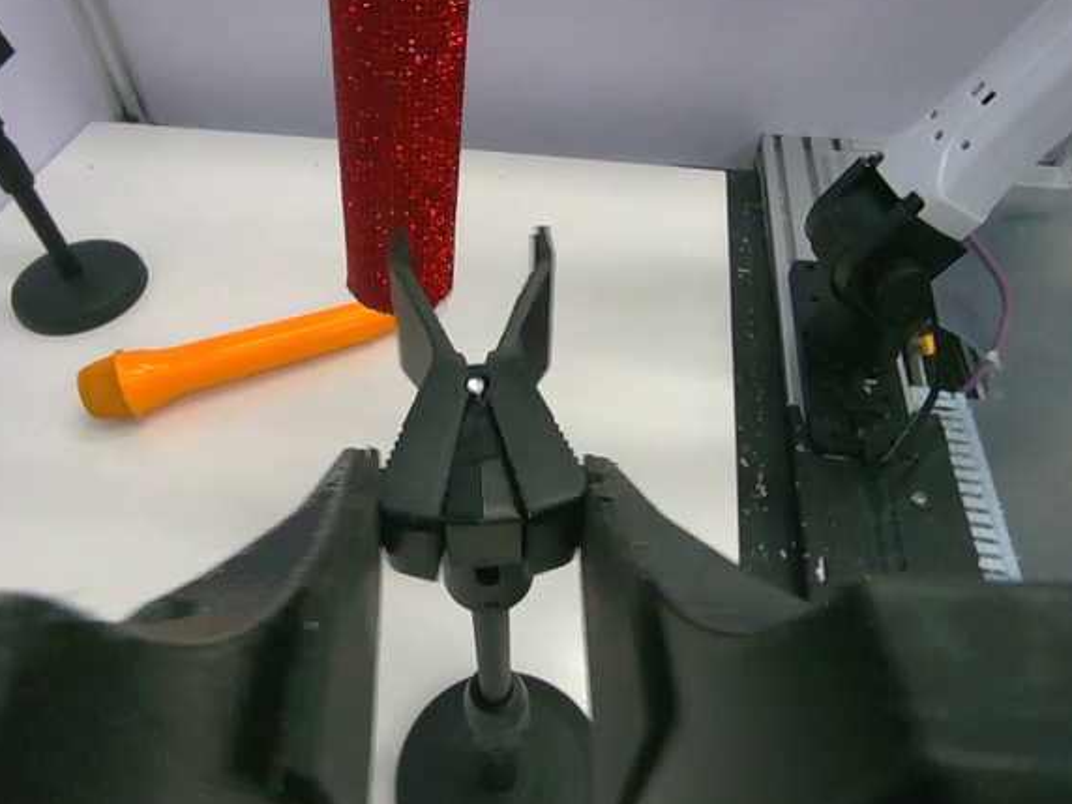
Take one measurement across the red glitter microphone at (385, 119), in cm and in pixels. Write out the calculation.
True size ≈ 3.6 cm
Opposite edges: (338, 119), (460, 119)
Apparent size = 460 - 338 = 122 px
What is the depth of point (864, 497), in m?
0.481
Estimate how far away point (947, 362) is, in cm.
55.7
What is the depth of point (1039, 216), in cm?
66.9
